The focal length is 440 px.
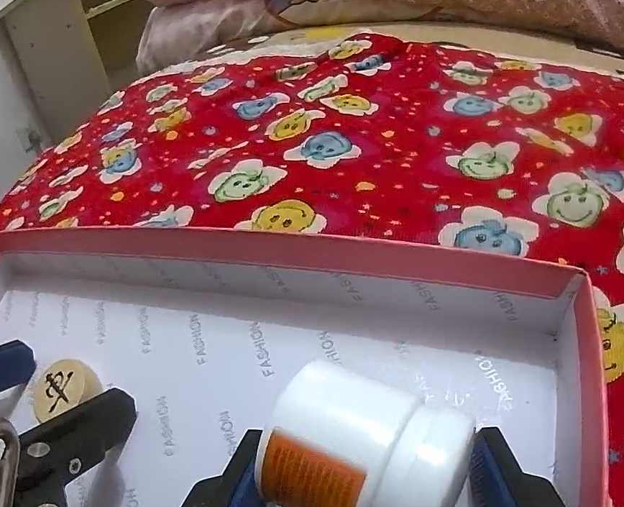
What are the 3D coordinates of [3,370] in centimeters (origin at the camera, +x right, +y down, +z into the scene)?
(-13.6, 4.3, 15.3)

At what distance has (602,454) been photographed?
3.03 inches

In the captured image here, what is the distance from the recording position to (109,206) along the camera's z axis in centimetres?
25.7

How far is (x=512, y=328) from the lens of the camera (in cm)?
12.8

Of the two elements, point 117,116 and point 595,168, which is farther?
point 117,116

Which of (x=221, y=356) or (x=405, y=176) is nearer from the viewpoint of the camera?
(x=221, y=356)

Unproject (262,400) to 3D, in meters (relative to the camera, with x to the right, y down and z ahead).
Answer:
(-0.017, 0.047, 0.137)

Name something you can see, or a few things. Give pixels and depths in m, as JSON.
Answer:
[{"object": "white bottle", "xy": [368, 461], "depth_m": 0.082}]

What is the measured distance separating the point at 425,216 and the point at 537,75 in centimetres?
22.3

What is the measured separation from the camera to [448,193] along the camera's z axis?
19.5cm

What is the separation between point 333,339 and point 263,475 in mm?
61

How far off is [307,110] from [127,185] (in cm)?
13.0

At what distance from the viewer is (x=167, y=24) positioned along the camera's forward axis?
658mm

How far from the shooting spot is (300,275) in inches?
5.78

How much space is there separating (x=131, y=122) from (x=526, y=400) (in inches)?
15.55

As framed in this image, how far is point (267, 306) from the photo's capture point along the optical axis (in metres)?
0.158

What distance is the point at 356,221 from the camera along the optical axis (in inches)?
7.34
